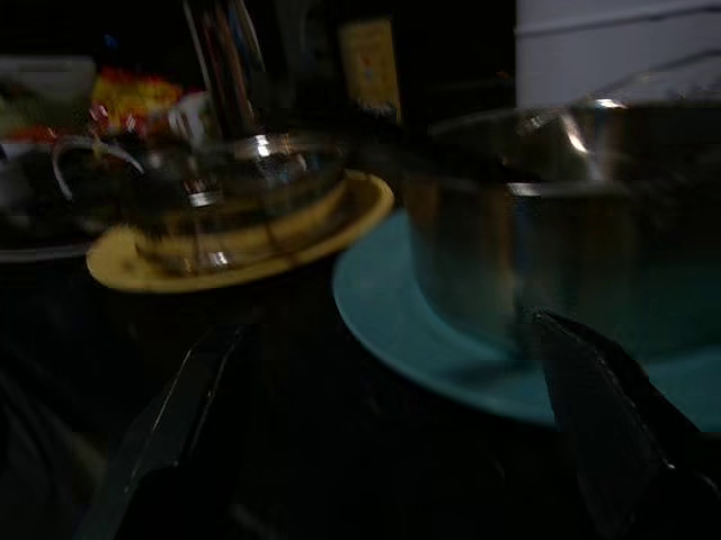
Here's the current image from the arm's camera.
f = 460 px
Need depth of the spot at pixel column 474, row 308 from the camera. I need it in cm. 17.9
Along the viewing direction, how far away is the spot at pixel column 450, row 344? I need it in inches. 6.9
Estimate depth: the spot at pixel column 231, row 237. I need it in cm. 26.4
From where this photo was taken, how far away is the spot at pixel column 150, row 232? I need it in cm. 27.2
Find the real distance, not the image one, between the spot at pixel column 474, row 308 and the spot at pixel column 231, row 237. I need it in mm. 149
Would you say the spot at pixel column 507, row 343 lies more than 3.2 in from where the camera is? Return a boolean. true
